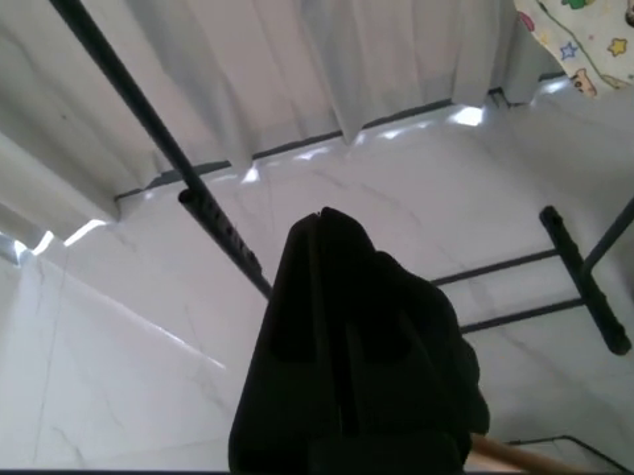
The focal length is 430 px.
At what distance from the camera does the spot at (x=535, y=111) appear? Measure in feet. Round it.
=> Close to 5 ft.
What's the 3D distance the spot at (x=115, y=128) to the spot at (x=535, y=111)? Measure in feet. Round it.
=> It's about 5 ft.
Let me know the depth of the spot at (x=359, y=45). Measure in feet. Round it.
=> It's roughly 4 ft from the lens.
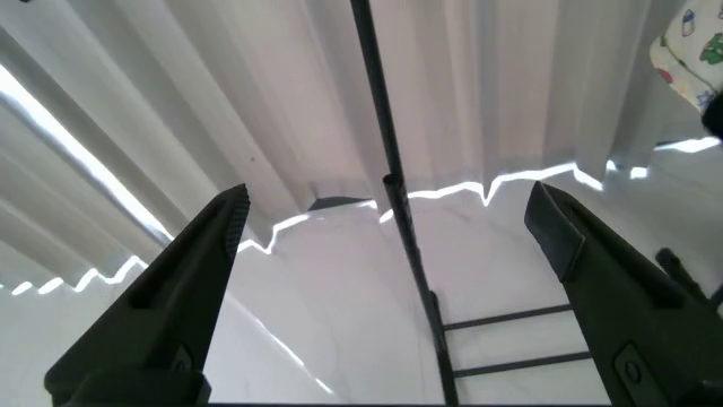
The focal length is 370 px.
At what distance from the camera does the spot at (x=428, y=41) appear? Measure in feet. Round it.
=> Close to 4 ft.
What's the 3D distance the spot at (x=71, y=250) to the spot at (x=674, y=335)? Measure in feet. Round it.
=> It's about 7 ft.
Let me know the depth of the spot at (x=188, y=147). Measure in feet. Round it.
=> It's roughly 4 ft from the lens.
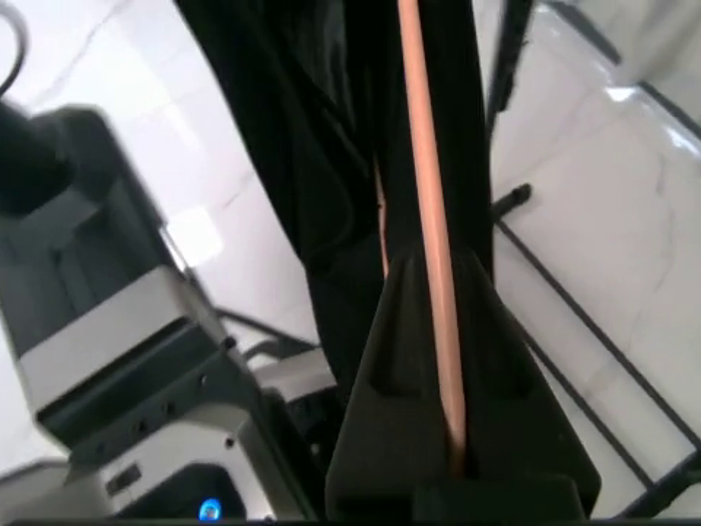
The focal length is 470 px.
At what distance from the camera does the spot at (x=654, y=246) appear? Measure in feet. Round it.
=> Close to 4 ft.
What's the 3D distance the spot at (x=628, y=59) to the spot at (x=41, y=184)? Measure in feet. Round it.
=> It's about 5 ft.
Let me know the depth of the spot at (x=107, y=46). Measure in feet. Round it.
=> It's roughly 6 ft from the lens.
